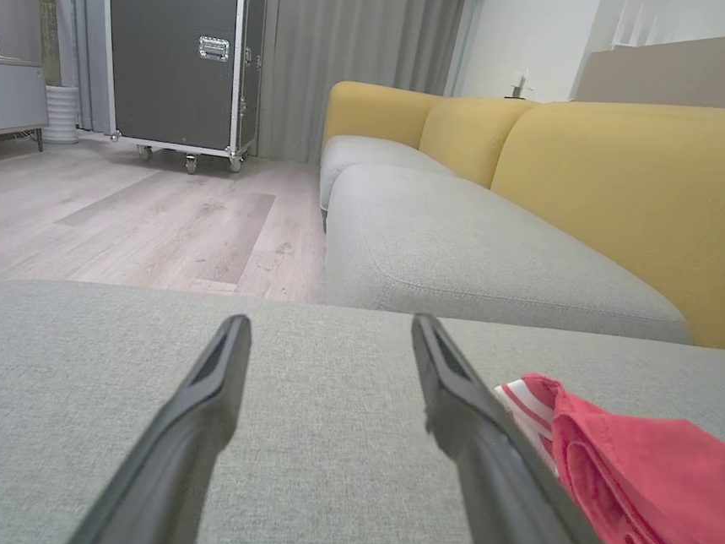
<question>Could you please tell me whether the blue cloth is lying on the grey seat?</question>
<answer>The cloth lying on the grey seat is actually red, with some white stripes at one end.</answer>
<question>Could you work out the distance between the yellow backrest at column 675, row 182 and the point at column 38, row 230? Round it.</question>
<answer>6 feet.</answer>
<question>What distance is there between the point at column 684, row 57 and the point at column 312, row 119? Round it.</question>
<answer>9 feet.</answer>
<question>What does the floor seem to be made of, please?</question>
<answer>The floor seems to be made of light wood or wood-look planks.</answer>
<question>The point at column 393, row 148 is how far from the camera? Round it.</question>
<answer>8 feet.</answer>
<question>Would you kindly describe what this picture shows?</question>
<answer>The picture shows a gripper's two fingers over a grey upholstered seat with a red cloth on it, with a grey and yellow sofa, a dark wheeled case and grey curtains beyond.</answer>
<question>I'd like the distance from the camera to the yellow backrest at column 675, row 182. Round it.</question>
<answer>3 feet.</answer>
